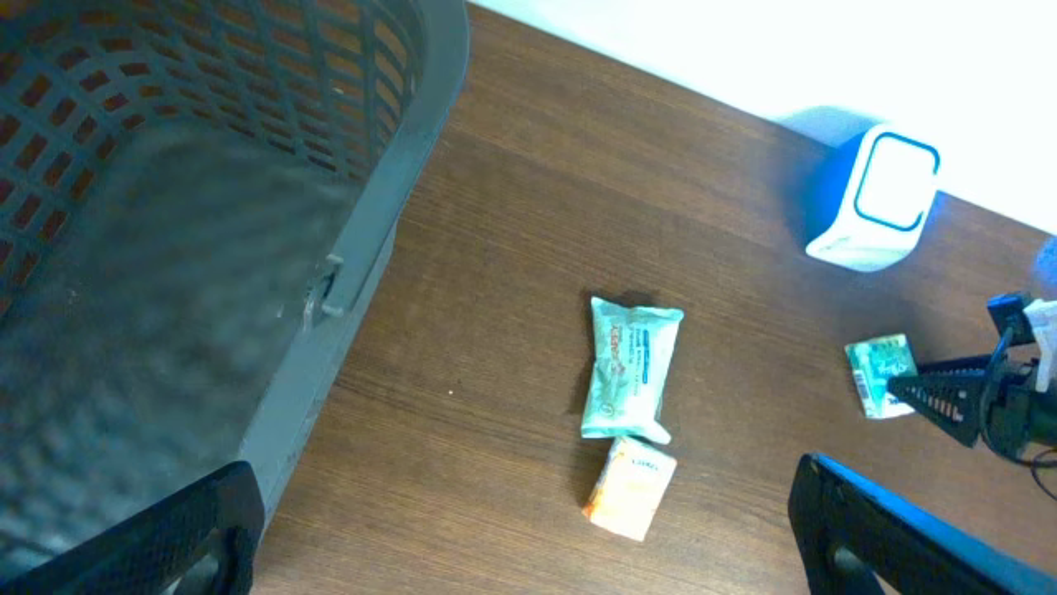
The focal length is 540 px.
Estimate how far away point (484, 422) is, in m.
0.474
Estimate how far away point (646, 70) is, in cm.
58.5
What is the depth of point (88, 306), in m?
0.429
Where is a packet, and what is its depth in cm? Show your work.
Position in the image: (636, 331)
Endpoints: (626, 435), (637, 309)
Size in pixels = √((637 - 626)² + (435 - 309)²) = 126 px
Real size ≈ 11.6 cm
Distance from the camera = focal length · real size / size in pixels = 540 · 11.6 / 126 = 49.7 cm
